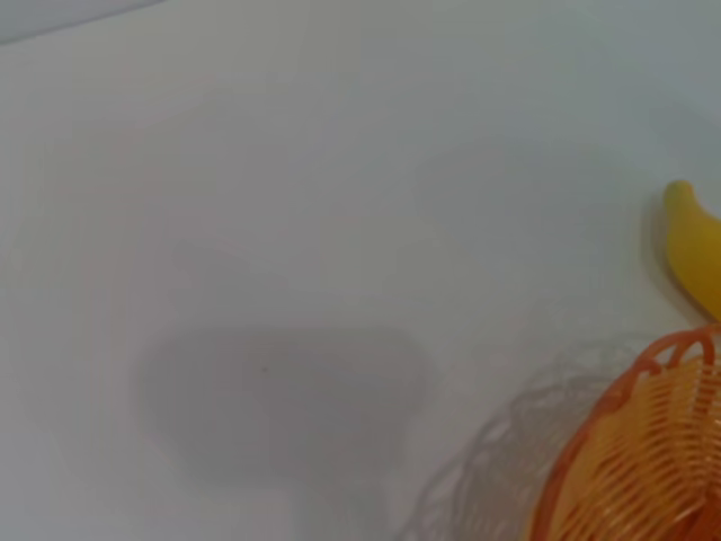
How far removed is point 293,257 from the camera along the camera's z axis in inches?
12.29

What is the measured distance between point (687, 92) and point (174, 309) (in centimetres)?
39.5

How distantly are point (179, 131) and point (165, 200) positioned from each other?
4.6 cm

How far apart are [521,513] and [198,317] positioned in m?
0.148

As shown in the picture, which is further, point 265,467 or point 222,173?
point 222,173

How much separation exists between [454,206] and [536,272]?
54 mm

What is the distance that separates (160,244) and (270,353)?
70 millimetres

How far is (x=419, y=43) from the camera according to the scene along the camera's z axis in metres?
0.440

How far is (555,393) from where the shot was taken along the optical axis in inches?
11.92

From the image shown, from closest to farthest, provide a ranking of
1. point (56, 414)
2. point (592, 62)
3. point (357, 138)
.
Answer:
point (56, 414) → point (357, 138) → point (592, 62)

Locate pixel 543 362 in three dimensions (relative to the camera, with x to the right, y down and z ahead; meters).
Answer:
(0.086, 0.040, 0.311)

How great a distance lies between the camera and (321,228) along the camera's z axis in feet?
1.073

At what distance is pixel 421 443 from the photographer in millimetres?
272

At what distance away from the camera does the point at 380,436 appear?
0.270 m

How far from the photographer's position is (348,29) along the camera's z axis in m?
0.428

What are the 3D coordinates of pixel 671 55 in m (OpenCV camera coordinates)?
(0.236, -0.161, 0.512)

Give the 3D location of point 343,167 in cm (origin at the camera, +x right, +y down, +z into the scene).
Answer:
(-0.5, -5.5, 35.5)

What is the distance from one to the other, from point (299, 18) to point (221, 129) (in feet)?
0.378

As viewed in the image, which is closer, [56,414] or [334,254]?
[56,414]

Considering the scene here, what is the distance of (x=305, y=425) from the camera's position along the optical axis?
0.868 ft

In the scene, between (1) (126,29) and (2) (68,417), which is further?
(1) (126,29)

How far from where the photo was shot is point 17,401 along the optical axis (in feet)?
0.799

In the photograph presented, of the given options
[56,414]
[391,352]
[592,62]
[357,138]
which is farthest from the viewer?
[592,62]
